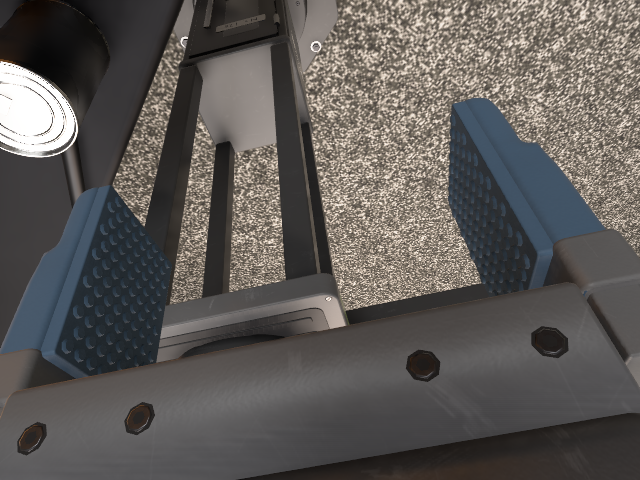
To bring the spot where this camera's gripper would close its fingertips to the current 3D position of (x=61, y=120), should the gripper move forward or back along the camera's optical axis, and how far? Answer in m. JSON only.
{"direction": "forward", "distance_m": 0.156}

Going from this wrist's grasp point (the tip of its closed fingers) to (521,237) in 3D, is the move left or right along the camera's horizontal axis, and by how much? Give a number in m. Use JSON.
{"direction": "right", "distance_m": 0.048}

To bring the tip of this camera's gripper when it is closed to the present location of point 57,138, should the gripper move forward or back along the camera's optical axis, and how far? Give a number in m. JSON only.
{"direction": "forward", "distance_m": 0.165}

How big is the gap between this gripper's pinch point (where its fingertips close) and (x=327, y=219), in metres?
1.43

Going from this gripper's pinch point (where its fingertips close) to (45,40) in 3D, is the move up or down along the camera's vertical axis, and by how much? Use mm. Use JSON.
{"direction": "up", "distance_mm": 117}

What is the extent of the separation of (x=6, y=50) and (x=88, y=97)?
53mm

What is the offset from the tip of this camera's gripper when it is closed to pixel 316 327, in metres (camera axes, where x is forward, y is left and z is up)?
(0.207, -0.006, -0.082)

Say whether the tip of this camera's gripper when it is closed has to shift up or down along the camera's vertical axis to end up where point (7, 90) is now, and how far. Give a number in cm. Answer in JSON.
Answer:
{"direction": "up", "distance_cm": 7.9}

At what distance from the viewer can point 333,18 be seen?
99.6 cm

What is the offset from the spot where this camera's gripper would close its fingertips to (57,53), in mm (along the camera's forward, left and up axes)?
(152, 164, 108)

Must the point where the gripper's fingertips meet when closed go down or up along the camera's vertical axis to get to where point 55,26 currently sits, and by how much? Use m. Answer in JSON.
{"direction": "up", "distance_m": 0.133}

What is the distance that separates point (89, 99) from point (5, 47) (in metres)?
0.06

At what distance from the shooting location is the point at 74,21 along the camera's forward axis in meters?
0.31

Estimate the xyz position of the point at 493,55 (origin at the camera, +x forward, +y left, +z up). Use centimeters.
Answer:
(115.5, -46.5, 49.5)

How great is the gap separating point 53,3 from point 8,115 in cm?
9.8

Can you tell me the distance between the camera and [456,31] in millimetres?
1096

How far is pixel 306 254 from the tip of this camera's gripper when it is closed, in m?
0.22

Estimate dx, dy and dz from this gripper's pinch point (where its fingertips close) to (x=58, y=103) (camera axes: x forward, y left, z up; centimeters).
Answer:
(14.6, 16.0, 7.4)

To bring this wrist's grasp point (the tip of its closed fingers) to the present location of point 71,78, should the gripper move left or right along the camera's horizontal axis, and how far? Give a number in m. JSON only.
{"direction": "left", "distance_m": 0.156}

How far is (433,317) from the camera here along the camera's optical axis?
0.217ft
